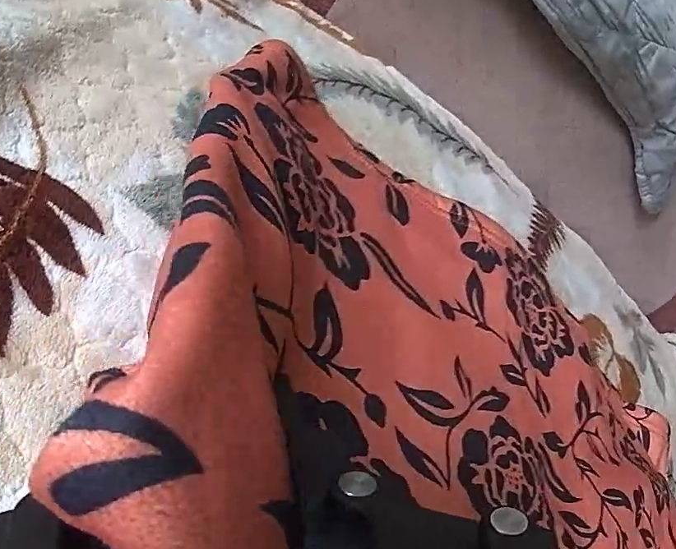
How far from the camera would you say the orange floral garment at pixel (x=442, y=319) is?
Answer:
9.1 in
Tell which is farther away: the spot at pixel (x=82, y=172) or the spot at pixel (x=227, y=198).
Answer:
the spot at pixel (x=82, y=172)
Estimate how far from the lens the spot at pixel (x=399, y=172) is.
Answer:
12.5 in
